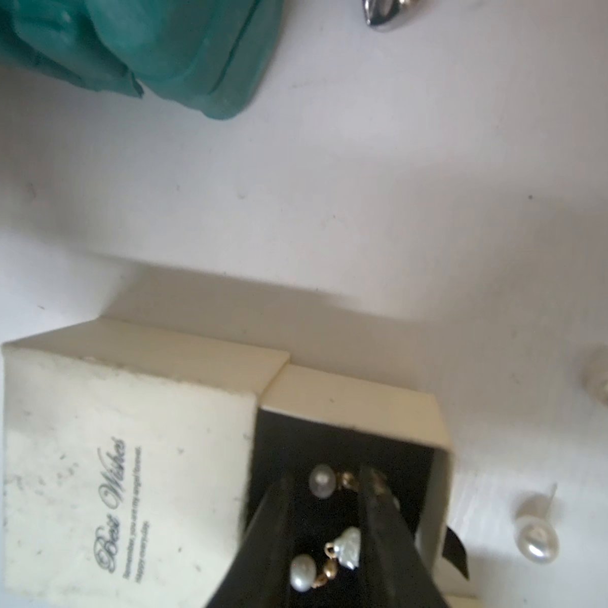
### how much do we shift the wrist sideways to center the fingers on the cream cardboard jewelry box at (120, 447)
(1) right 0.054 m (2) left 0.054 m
2

